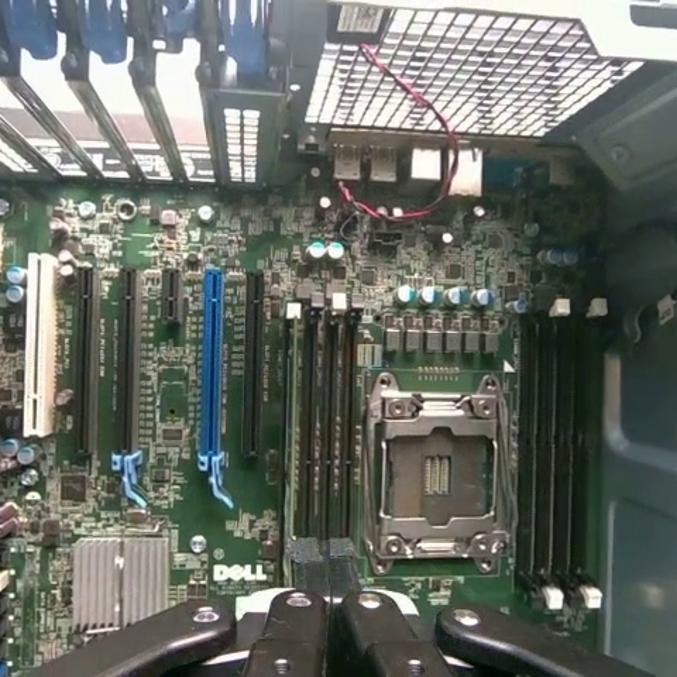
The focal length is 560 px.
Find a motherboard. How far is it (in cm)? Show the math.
Position in the image: (226, 380)
Edges: (0, 430), (561, 404)
Apparent span = √((561 - 0)² + (430 - 404)²) = 562 px
Actual span ≈ 28.5 cm
Distance = focal length · actual span / apparent span = 560 · 28.5 / 562 = 28.4 cm
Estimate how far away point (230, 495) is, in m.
0.28
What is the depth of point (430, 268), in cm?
29.0
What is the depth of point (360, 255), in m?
0.29
